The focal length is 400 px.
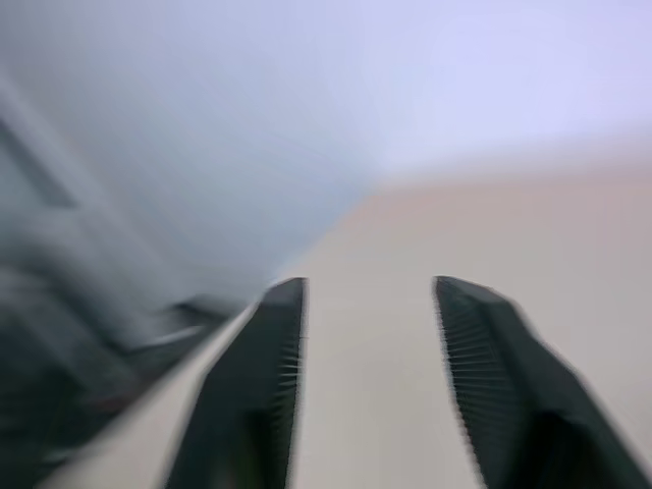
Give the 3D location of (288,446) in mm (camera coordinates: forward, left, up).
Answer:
(70, 6, -36)

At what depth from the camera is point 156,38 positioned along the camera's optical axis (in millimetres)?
850

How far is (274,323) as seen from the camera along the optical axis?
0.240 ft

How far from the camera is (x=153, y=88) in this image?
921mm

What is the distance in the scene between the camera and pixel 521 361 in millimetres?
65

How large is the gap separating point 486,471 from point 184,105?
971mm

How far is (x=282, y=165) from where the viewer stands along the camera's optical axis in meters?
0.879

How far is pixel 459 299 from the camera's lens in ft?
0.279

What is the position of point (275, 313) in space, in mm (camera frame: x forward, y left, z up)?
(76, 9, -13)

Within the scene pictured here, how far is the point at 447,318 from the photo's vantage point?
90 millimetres

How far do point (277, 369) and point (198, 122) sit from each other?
0.944m

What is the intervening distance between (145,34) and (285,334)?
98.8 centimetres

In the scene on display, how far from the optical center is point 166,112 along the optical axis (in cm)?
94.1

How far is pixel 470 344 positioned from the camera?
0.257 ft

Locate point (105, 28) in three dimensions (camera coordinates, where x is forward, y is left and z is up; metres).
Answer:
(0.892, 0.484, 0.486)
